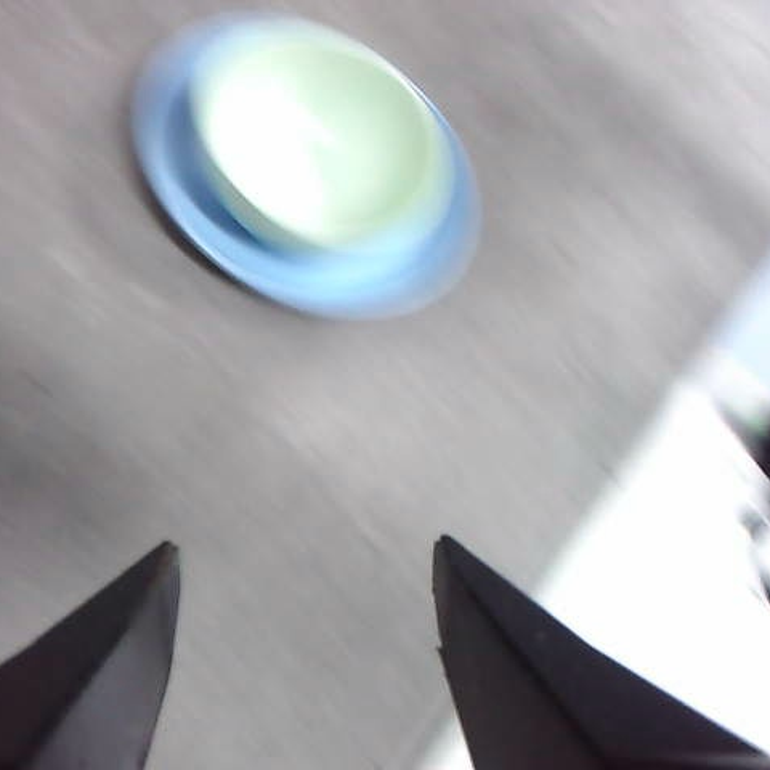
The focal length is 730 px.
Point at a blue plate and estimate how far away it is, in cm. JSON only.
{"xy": [401, 273], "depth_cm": 43.6}
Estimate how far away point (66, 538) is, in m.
0.323
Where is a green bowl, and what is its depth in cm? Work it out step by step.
Position in the image: (323, 145)
Edges: (206, 156), (427, 104)
Apparent span = sqrt((427 - 206)**2 + (156 - 104)**2) = 227 px
Actual span ~ 13.2 cm
Distance from the camera = focal length * actual span / apparent span = 730 * 13.2 / 227 = 42.4 cm
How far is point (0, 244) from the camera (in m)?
0.364
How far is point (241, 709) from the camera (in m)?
0.322
